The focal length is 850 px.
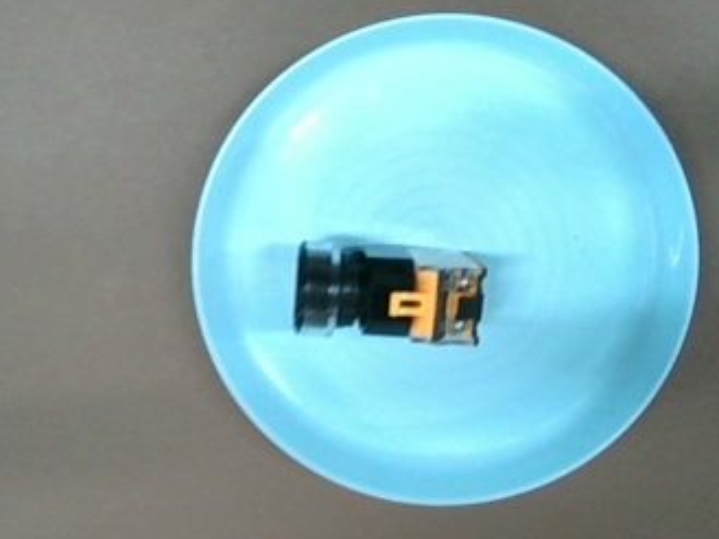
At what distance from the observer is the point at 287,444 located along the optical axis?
1.097ft

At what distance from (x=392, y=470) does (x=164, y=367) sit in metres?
0.103

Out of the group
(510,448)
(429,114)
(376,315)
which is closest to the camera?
(376,315)

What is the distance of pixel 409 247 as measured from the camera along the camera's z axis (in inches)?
12.82

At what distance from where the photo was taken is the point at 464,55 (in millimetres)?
311

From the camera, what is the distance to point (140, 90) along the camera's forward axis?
0.328m

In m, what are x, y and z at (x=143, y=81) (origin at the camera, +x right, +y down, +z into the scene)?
(-0.085, -0.074, 0.327)

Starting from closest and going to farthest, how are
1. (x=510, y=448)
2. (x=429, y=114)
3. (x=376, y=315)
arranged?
1. (x=376, y=315)
2. (x=429, y=114)
3. (x=510, y=448)

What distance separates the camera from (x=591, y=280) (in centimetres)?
33.0

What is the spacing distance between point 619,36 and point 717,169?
6.2 centimetres

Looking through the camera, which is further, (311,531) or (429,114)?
(311,531)

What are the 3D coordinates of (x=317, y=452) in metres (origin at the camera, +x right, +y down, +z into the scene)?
(-0.017, 0.074, 0.339)

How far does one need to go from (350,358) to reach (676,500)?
14.5cm

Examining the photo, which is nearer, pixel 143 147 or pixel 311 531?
pixel 143 147

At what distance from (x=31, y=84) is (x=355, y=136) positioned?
0.429 ft

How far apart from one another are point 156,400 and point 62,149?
0.111m

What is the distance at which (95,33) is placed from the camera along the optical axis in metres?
0.324

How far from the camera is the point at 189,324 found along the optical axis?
346mm

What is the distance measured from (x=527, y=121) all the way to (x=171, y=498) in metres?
0.215

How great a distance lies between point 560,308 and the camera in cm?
33.3

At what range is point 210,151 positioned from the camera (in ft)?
1.089

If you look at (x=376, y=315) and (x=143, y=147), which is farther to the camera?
(x=143, y=147)

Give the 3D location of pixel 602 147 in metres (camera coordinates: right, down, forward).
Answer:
(0.088, -0.045, 0.317)
